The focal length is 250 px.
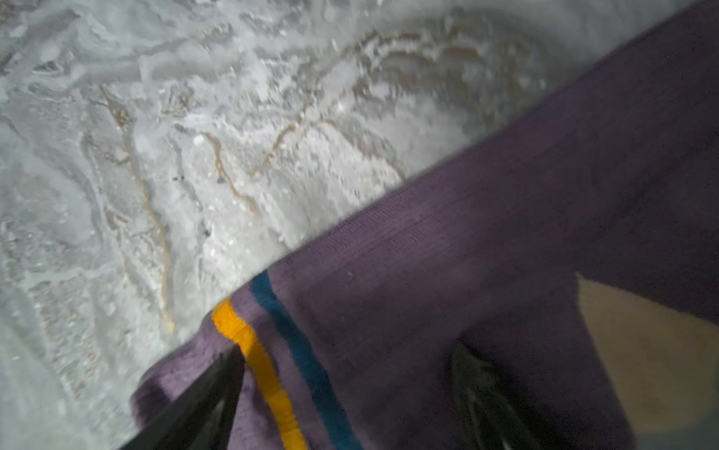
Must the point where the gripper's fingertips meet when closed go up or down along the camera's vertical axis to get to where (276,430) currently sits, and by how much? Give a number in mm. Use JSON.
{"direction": "down", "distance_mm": 24}

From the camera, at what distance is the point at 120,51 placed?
11.7cm

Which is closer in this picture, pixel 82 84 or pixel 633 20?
pixel 633 20

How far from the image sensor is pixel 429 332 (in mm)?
88

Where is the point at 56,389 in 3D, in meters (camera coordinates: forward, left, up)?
(0.116, 0.134, -0.073)

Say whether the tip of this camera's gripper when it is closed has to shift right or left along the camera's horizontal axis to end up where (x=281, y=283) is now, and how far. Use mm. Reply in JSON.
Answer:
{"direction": "left", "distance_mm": 25}

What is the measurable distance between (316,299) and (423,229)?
47 millimetres

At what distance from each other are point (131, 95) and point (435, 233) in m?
0.14

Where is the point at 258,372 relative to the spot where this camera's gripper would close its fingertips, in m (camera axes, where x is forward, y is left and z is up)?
(0.004, 0.033, -0.005)

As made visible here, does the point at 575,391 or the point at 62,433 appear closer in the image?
the point at 575,391

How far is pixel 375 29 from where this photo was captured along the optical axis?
0.10m

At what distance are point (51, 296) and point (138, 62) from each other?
0.11 m

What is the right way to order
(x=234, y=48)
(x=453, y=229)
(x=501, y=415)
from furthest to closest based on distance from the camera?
(x=234, y=48), (x=453, y=229), (x=501, y=415)

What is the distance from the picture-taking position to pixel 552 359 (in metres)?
0.08

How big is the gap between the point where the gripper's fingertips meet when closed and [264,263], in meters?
0.05

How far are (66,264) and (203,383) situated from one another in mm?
103

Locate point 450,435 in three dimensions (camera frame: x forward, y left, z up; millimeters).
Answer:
(87, -36, -70)

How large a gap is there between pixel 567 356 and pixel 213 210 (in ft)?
0.45

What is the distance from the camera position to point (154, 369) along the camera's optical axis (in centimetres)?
10.7

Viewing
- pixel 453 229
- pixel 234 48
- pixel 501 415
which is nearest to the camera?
pixel 501 415

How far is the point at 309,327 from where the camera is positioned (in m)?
0.10

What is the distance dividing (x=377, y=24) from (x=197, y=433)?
139mm

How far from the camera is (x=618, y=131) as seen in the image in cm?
8.2

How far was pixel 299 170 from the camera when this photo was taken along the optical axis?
0.10 m

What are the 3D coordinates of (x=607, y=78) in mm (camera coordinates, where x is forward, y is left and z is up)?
(83, -86, 43)

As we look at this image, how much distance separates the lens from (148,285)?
11.1 centimetres

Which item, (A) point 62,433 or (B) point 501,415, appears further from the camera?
(A) point 62,433
